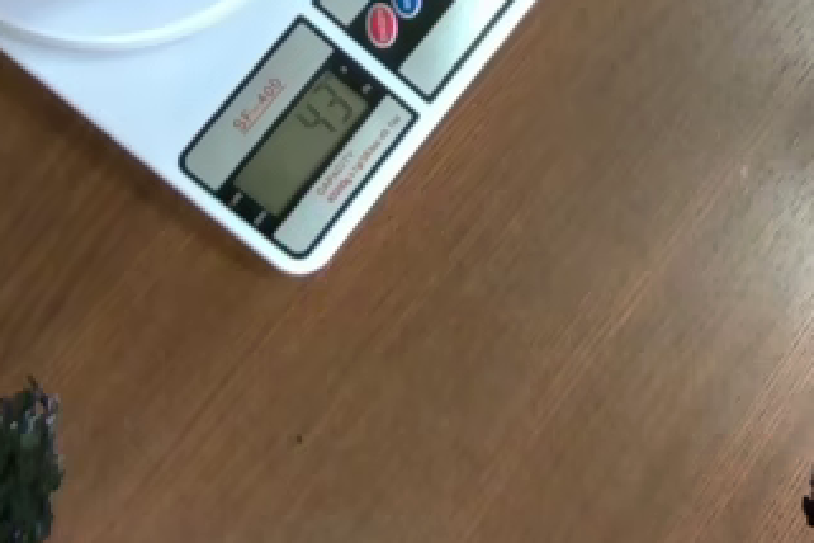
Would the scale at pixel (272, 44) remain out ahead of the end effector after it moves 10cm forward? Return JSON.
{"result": true}
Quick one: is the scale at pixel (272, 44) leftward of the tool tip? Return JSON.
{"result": true}
